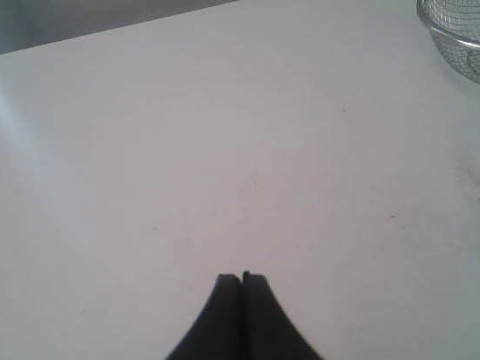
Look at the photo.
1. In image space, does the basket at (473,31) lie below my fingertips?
No
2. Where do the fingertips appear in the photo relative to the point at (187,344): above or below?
Above
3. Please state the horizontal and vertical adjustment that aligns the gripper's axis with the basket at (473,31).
23.2cm to the right; 6.8cm up
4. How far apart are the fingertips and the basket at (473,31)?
Around 43.0cm
